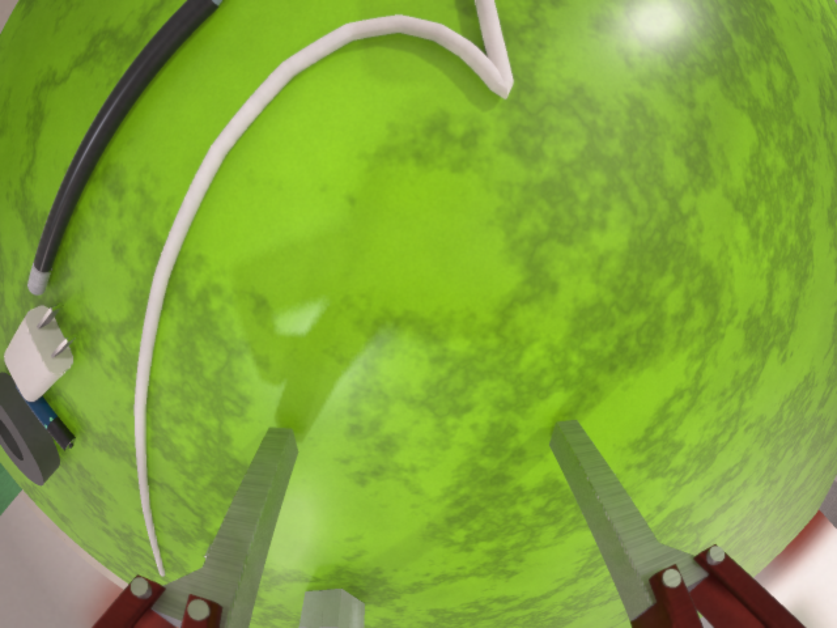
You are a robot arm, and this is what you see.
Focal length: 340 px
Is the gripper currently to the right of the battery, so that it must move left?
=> yes
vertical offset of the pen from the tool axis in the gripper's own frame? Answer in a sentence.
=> Seen from the wrist camera, the pen sits off the gripper axis vertically, at 99mm up.
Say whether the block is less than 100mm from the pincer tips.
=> no
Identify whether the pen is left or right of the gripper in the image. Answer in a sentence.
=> The side of the gripper that the pen is on is the left.
